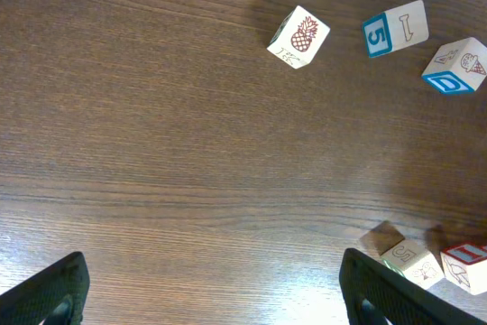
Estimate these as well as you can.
- my fingertips and the blue-edged block seen at <374, 27>: how far apart (inches)? Digits only.
= 9.2
